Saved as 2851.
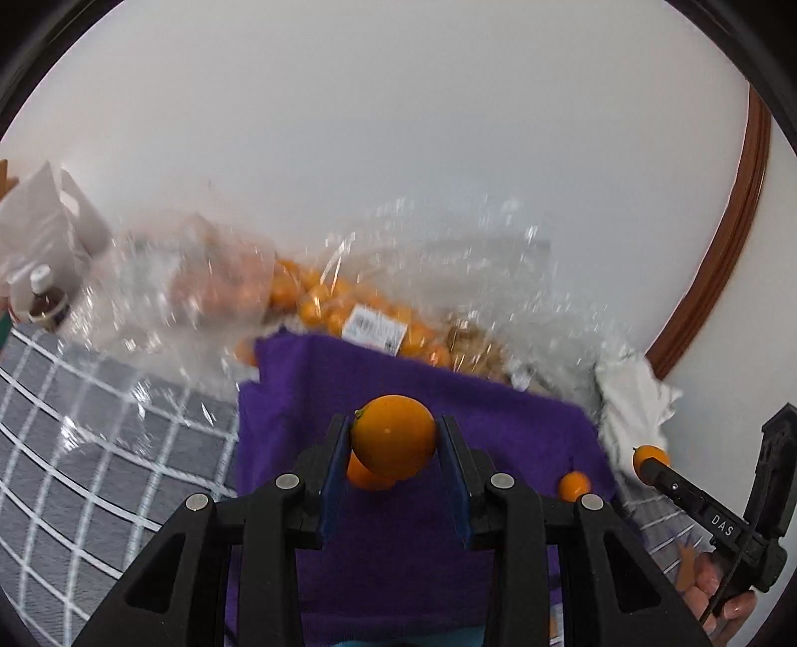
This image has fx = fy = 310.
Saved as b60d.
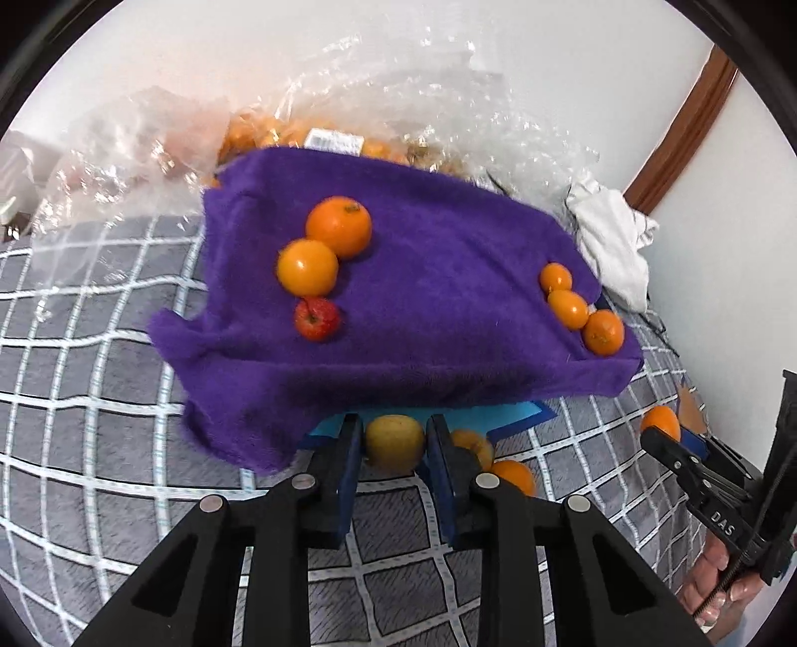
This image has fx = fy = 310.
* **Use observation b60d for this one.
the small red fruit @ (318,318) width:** 24 mm
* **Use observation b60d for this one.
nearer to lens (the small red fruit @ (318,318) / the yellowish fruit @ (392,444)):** the yellowish fruit
